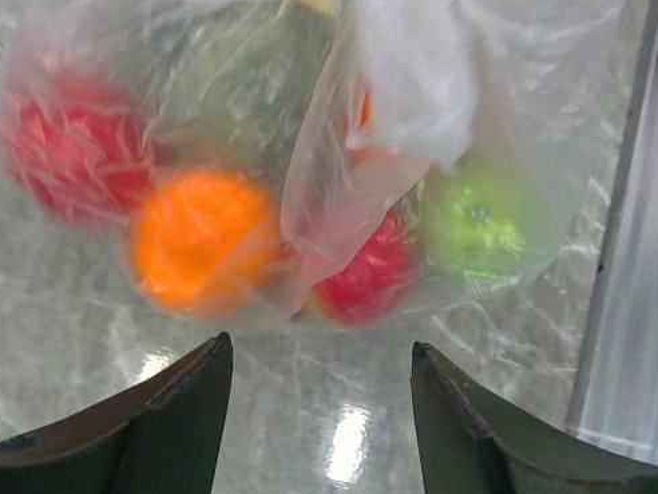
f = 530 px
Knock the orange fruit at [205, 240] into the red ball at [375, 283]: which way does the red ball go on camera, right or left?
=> Right.
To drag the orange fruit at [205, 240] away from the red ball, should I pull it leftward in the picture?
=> Yes.
